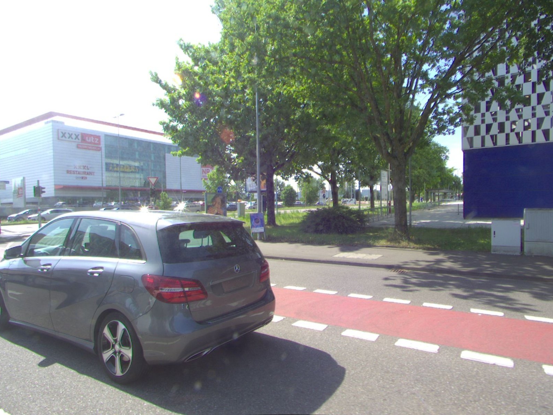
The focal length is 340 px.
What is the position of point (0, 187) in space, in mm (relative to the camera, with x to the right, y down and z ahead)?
(-18716, -1285, 23617)

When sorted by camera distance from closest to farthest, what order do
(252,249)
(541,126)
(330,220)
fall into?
(252,249), (330,220), (541,126)

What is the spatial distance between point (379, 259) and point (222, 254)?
809 cm

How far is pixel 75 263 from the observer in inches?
140

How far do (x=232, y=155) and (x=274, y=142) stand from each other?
9616mm

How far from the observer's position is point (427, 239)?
43.5ft

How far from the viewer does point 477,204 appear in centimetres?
2360

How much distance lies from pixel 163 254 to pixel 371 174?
141 ft

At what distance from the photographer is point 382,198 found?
3060 cm

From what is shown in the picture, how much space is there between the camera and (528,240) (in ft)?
33.6

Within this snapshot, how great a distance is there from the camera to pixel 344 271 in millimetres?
9087

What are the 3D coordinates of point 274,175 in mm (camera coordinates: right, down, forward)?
(-160, -2162, 24149)

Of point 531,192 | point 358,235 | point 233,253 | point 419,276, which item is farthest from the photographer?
point 531,192

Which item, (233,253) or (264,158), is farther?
(264,158)

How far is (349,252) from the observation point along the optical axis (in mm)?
11941

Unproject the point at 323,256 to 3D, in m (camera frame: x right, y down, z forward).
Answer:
(1.59, 1.59, 11.42)

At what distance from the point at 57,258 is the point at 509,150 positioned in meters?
26.5

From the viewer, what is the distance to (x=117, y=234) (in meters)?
3.42

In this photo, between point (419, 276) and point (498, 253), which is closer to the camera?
point (419, 276)

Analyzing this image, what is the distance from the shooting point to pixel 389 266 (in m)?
9.56

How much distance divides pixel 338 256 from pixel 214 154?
1376 centimetres

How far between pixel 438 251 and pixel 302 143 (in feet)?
36.8

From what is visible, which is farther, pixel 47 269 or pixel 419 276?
pixel 419 276
